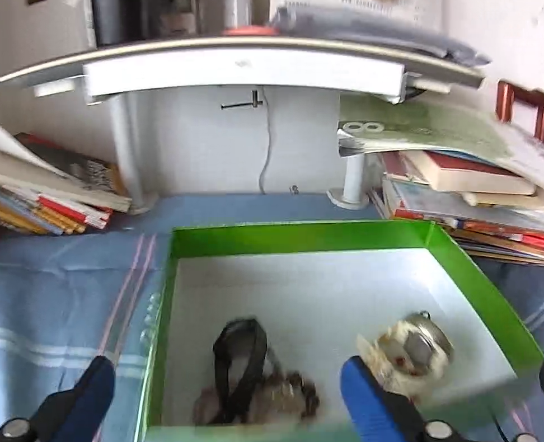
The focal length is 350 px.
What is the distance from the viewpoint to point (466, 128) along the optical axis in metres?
0.351

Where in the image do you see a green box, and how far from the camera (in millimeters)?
(299, 238), 328 millimeters

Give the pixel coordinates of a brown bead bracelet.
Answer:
(282,394)

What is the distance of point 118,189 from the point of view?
1.513ft

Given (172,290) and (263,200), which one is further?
(263,200)

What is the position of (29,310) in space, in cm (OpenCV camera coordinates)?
(-25.5, 8.8, 28.9)

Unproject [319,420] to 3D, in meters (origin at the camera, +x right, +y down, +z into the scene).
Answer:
(0.038, 0.141, 0.216)

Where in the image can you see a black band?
[240,361]

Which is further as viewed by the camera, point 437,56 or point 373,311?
point 373,311

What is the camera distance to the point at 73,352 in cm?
25.0

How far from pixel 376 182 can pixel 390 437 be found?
1.726 feet

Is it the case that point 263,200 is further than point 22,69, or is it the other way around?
point 263,200

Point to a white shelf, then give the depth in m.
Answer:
[243, 70], 0.235 m

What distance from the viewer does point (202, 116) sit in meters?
0.524

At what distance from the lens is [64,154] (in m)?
0.460

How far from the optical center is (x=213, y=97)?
0.511 meters

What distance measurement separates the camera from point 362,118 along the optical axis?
0.361m

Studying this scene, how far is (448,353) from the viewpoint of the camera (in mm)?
231

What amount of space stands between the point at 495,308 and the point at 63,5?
677mm

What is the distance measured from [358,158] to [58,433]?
0.503 meters

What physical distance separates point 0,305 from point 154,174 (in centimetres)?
33.6
